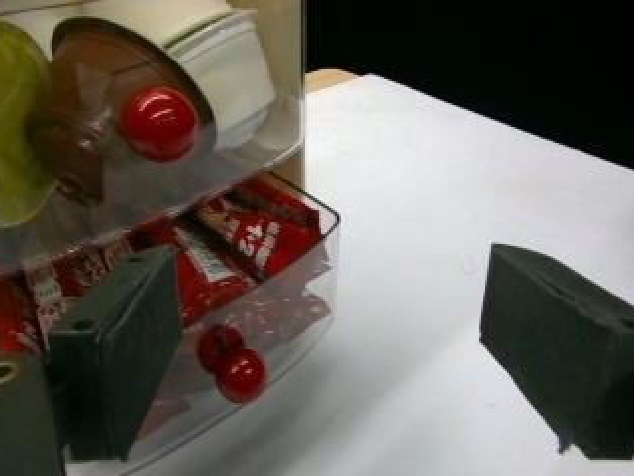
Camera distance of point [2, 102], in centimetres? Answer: About 10.0 centimetres.
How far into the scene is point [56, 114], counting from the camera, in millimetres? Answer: About 104 millimetres.
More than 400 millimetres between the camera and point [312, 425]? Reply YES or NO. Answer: NO.
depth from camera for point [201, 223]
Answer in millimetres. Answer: About 177 millimetres.
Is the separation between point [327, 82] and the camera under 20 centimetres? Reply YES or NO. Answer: NO.
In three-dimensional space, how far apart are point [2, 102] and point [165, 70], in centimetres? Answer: About 4.0 centimetres.
